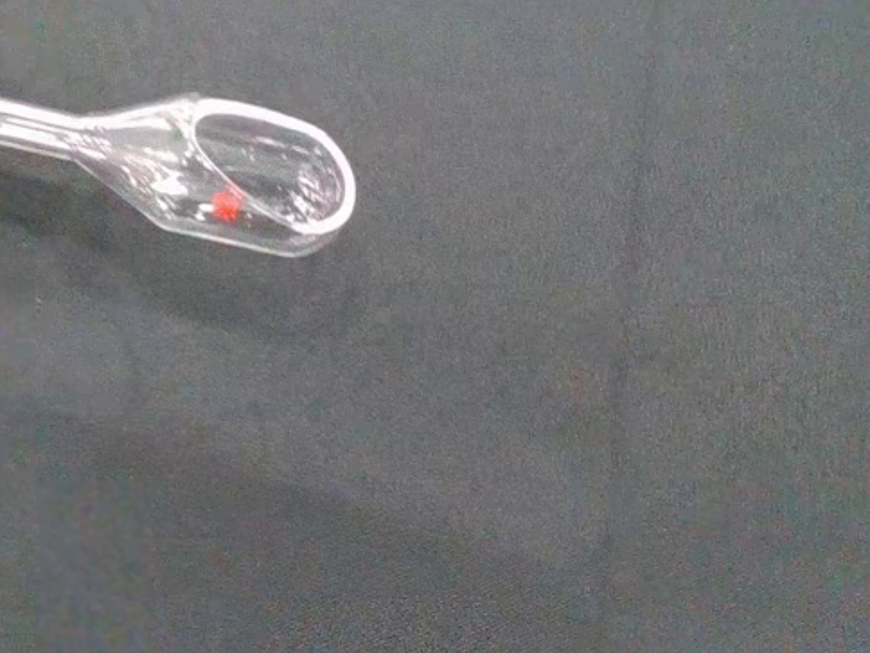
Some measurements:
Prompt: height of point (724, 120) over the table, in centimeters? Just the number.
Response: 0.0

